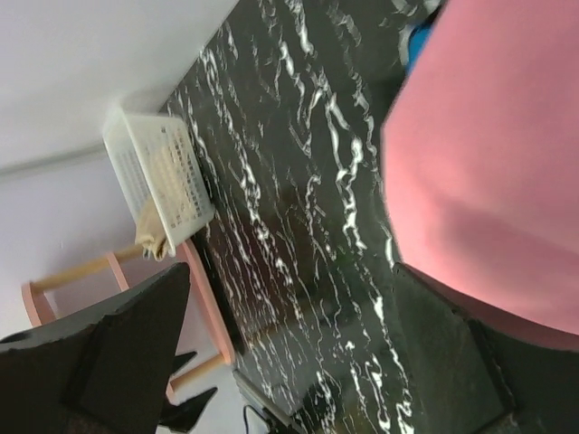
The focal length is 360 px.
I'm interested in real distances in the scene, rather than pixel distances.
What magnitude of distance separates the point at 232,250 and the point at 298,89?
399 mm

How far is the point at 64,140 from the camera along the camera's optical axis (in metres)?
0.719

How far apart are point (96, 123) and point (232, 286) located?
0.418 m

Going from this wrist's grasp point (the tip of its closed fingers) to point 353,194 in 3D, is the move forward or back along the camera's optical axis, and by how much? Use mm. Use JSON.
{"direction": "forward", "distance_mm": 182}

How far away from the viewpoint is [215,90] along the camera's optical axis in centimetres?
49.0

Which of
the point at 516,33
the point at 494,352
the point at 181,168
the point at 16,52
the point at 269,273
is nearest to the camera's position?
the point at 494,352

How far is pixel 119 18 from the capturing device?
0.332 metres

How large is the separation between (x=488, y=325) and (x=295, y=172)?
33.3 centimetres

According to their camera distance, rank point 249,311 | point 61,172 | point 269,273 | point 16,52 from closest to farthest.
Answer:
point 16,52 → point 269,273 → point 249,311 → point 61,172

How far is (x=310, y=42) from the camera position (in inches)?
12.01

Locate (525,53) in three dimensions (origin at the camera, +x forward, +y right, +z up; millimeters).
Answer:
(139, 92, 67)

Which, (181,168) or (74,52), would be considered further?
(181,168)

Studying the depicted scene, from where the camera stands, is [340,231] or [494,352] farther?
[340,231]

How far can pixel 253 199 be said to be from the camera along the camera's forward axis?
1.689ft

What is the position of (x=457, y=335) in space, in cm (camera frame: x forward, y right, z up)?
(8.5, 4.0, -2.8)

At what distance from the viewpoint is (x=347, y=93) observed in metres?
0.292

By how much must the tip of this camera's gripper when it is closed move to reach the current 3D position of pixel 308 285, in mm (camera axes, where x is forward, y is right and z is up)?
(320, 23, -66)

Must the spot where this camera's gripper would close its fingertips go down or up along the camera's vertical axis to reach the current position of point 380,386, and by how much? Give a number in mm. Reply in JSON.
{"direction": "down", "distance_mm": 174}

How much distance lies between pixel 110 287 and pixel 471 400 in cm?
97.1

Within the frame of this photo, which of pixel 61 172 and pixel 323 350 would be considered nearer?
pixel 323 350

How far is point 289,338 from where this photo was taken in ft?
1.952

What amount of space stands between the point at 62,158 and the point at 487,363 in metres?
0.991

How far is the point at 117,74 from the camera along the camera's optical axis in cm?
46.5

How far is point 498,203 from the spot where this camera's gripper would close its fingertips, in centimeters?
9.6

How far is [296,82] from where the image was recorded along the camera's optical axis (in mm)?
342

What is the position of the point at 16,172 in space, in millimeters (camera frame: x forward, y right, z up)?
(801, -633, 111)

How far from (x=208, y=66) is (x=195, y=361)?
84.0cm
